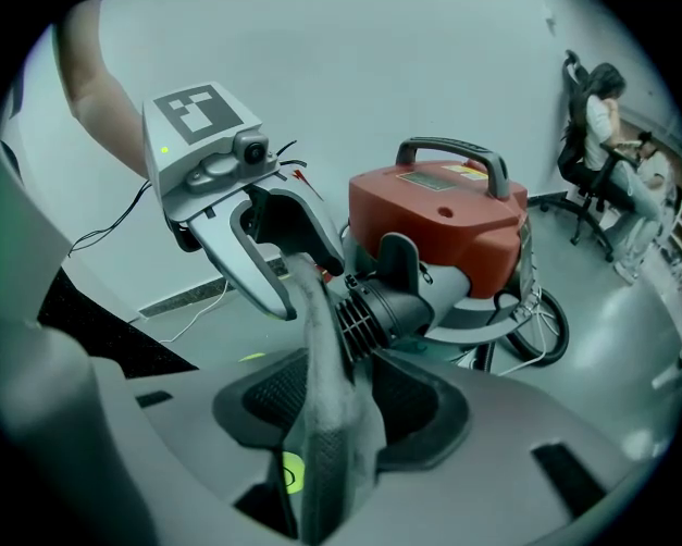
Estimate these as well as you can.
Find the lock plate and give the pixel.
I can't tell, because I don't see any lock plate.
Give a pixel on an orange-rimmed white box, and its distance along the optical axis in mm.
There isn't an orange-rimmed white box in this view.
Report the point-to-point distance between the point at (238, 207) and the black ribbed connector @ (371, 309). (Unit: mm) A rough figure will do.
121 mm
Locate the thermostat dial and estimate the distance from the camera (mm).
No thermostat dial in view, so I can't say.
